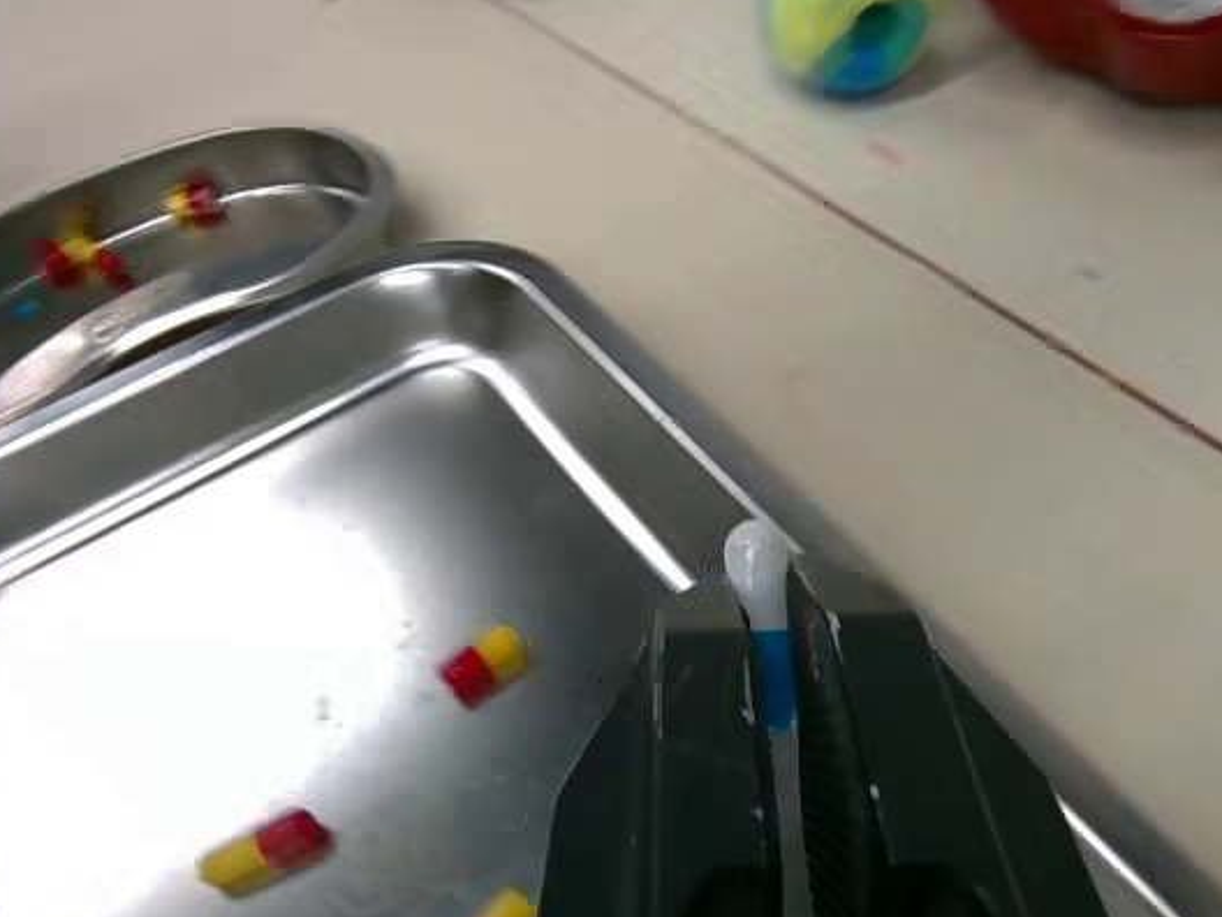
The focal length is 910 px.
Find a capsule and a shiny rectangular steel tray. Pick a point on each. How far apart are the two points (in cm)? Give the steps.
Capsule: pixel (292, 841), depth ≈ 17.7 cm
Shiny rectangular steel tray: pixel (216, 568), depth ≈ 22.7 cm
Offset in the image plane ≈ 6.6 cm
Depth offset = 22.7 − 17.7 = 5.0 cm
Total distance = √(offset in the image plane² + depth offset²) = √(6.6² + 5.0²) = 8.3 cm
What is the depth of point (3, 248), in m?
0.303
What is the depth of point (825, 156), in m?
0.307
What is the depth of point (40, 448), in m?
0.234
